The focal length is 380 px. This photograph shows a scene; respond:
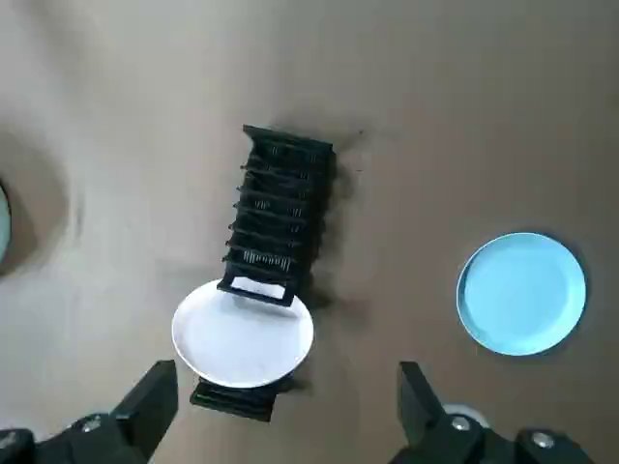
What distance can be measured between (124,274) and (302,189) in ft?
1.047

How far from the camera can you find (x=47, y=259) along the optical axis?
60.1 cm

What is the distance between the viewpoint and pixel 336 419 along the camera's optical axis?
600mm

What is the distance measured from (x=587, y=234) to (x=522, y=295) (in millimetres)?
128

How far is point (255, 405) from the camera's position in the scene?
0.534 meters

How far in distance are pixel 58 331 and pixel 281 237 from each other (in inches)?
16.28

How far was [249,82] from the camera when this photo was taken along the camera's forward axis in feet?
1.819

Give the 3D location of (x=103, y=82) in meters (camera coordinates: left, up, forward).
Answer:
(0.316, 0.231, 0.567)

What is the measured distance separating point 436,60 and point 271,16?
24.8cm

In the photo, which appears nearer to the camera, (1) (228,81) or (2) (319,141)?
(2) (319,141)

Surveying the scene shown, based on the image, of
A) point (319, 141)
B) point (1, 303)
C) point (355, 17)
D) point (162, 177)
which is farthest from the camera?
point (1, 303)

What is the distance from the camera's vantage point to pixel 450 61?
0.535 metres

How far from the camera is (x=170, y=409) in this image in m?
0.134

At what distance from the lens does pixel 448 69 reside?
1.758 feet

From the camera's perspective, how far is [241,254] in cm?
54.3

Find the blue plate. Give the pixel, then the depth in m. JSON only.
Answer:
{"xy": [522, 293], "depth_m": 0.560}

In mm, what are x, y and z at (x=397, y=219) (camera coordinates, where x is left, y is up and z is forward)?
(-131, 21, 562)
